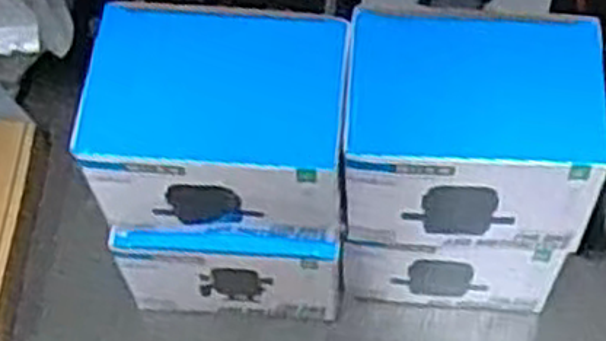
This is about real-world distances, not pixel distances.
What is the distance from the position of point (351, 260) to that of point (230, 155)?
14.2 centimetres

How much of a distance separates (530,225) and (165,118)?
180 millimetres

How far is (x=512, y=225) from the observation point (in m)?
0.501

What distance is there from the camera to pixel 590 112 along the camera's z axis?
0.462 metres

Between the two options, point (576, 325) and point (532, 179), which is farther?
point (576, 325)

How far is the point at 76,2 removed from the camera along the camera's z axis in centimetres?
59.8

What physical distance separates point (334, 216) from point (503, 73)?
0.343ft

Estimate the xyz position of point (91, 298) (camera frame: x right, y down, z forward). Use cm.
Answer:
(-12.2, 7.4, 61.6)

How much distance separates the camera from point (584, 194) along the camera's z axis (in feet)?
1.550

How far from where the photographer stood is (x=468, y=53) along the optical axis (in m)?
0.479

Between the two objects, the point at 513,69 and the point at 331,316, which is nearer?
the point at 513,69

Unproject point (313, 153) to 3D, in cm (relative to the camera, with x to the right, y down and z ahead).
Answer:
(0.5, -0.7, 46.1)

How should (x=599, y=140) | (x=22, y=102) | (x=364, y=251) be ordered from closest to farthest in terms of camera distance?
(x=599, y=140) < (x=364, y=251) < (x=22, y=102)

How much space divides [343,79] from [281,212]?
0.243 feet

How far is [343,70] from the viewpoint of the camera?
0.473m

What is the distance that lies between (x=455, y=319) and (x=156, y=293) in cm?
17.0

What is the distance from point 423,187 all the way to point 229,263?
0.400 feet

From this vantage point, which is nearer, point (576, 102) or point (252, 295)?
point (576, 102)

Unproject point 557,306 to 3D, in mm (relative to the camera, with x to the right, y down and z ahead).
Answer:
(146, 78, 602)

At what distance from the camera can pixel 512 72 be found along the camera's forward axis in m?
0.476

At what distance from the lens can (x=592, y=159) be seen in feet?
1.491

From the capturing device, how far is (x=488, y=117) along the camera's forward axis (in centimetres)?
47.0

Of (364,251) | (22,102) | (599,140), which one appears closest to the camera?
(599,140)
